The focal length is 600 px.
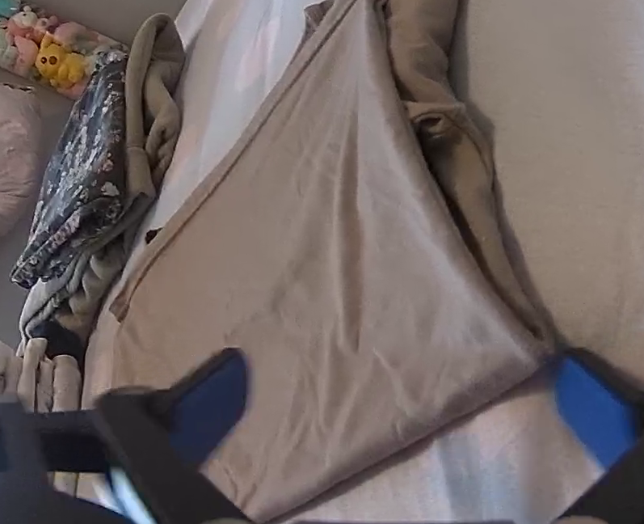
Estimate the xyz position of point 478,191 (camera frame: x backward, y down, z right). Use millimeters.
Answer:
(-189, -23, 50)

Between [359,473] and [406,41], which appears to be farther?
[406,41]

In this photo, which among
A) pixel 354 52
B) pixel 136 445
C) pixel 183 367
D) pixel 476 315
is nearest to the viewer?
pixel 136 445

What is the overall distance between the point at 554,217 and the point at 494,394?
5.3 centimetres

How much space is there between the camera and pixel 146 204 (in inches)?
24.78

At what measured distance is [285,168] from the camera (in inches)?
13.02

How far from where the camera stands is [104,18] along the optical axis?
2041 millimetres

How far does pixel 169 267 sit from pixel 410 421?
0.318 m

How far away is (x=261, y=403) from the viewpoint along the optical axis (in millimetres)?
279

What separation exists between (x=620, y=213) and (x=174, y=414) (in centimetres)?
11.8

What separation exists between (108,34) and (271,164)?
2.080 metres

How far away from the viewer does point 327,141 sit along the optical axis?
29.9 centimetres

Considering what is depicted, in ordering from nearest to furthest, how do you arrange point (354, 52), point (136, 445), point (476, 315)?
1. point (136, 445)
2. point (476, 315)
3. point (354, 52)

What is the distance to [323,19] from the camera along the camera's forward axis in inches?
13.85

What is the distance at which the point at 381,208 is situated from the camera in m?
0.232

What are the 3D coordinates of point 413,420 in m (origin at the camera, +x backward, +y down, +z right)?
(-0.184, 0.050, 0.028)

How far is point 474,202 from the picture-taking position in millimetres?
188

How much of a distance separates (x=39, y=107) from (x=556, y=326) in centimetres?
210.2

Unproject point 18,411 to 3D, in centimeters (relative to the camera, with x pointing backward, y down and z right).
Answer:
(-8.7, 2.4, -4.9)

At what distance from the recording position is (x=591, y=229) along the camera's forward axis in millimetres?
150

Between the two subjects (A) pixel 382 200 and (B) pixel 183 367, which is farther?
(B) pixel 183 367

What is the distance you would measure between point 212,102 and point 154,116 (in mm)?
129
